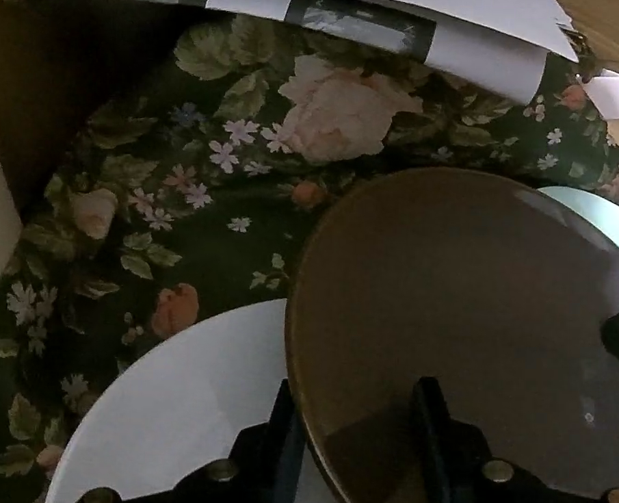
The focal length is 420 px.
the white plate at (170,391) z distance from camera: 4.6 inches
the brown plate at (485,337) observed depth: 5.9 inches
lens-to-spot at (370,465) distance: 3.9 inches
front-most of the spot at (222,178), the spot at (608,383): the spot at (608,383)
the spot at (94,384) depth (from camera): 5.3 inches
the spot at (53,451) observed depth: 4.2 inches
